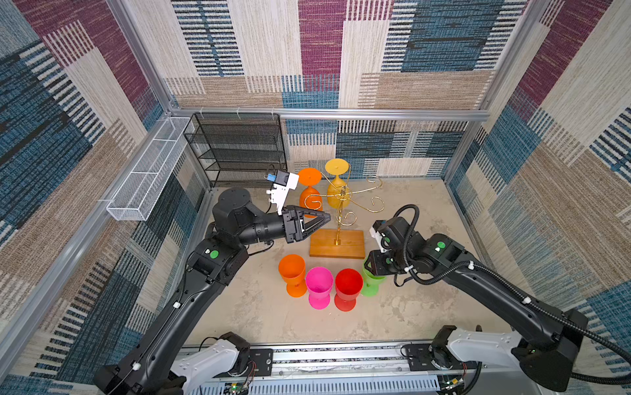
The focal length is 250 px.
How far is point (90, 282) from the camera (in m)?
0.623
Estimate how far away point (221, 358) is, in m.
0.585
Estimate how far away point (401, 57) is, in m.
0.832
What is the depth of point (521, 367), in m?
0.457
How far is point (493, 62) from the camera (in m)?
0.858
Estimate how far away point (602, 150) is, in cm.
57.8
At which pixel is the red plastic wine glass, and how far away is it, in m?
(349, 282), 0.780 m
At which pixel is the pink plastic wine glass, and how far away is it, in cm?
(319, 280), 81.6 cm
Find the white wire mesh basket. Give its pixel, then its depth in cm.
(135, 200), 71.3 cm
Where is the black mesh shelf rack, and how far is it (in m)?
(222, 141), 1.077 m
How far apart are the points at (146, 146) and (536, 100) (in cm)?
121.5
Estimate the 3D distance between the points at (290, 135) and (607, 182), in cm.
96.8
